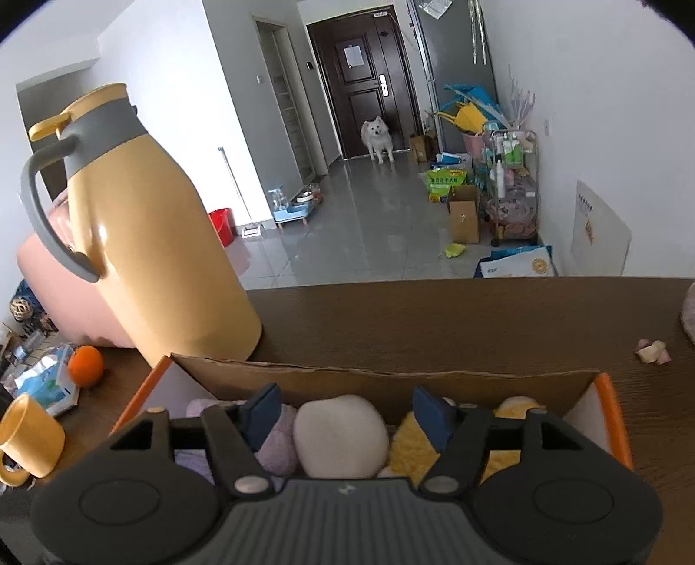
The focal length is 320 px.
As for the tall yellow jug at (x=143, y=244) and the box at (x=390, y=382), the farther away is the tall yellow jug.
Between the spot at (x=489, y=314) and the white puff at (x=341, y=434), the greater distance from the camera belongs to the spot at (x=489, y=314).
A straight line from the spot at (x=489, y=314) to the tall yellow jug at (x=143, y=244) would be 0.316 m long.
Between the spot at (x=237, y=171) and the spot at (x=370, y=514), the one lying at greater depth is the spot at (x=237, y=171).
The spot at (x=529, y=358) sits 0.244 m from the camera.
